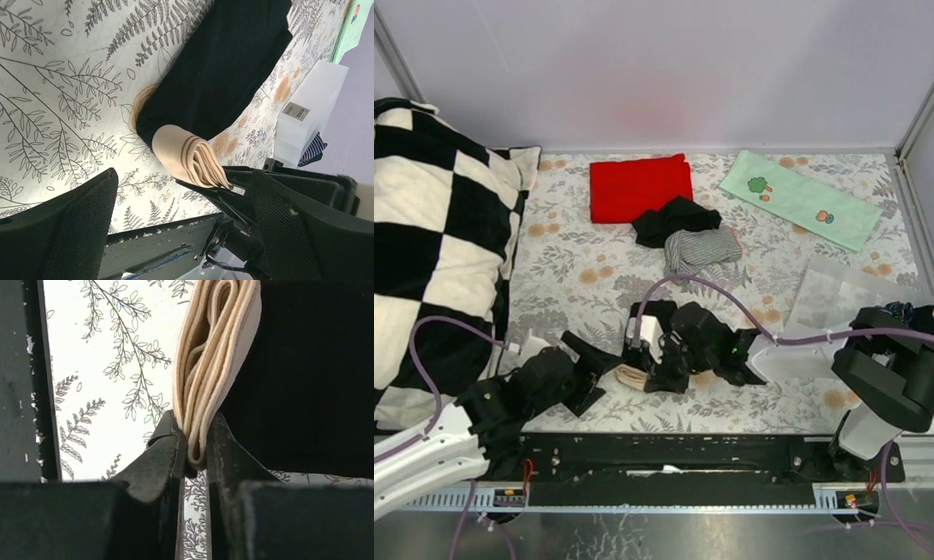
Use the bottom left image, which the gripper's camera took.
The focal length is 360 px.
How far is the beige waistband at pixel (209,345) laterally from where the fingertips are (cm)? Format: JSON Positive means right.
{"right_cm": 0.4}
